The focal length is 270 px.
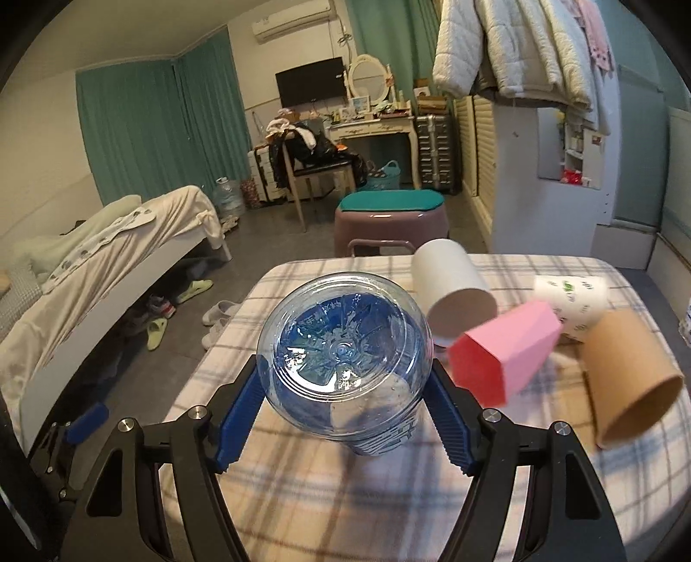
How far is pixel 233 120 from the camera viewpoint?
2555 mm

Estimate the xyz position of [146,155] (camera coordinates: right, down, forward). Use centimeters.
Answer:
(-233.1, -157.9, 216.8)

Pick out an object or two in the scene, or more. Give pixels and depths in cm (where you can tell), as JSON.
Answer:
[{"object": "pink cup", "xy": [505, 352], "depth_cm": 14.8}, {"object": "brown cup", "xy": [626, 381]}, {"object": "stool", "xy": [391, 216], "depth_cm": 66.9}, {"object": "clear blue plastic cup", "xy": [346, 359]}, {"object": "printed white cup", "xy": [570, 303], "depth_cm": 17.6}, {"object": "plaid-covered table", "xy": [346, 497], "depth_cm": 14.3}]

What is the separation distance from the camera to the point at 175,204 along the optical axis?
49.04 inches

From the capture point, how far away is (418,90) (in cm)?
184.0

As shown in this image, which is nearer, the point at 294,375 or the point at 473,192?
the point at 294,375

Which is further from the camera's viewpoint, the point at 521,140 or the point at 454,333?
the point at 521,140

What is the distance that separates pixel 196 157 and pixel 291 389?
398.2cm

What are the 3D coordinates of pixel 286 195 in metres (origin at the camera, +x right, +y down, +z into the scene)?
(-0.611, -0.988, 2.619)

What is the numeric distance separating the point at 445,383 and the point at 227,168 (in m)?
3.686

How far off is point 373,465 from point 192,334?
1245 millimetres

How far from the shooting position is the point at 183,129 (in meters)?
2.609

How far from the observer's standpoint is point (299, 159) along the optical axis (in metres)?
1.618

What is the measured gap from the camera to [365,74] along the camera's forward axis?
1.873m

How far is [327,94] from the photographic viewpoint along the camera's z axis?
2.105 m

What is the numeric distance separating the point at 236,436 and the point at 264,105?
321.6 centimetres

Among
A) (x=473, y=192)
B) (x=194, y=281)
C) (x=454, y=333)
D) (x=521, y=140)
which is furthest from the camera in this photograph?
(x=473, y=192)

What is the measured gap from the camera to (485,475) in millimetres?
46
